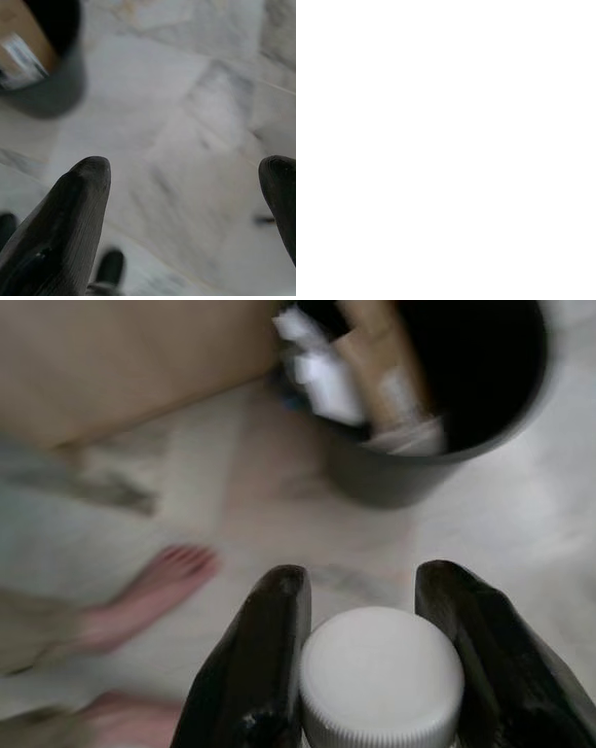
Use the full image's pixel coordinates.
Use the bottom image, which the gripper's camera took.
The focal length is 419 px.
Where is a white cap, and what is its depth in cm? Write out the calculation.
Position in the image: (379, 686)
Edge pixels: (302, 700), (462, 700)
Apparent span = 462 - 302 = 160 px
Physical span ≈ 2.5 cm
Depth = focal length · physical span / apparent span = 419 · 2.5 / 160 = 6.5 cm
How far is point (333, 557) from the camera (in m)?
0.71
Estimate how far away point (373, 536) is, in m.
0.72
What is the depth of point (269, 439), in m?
0.79
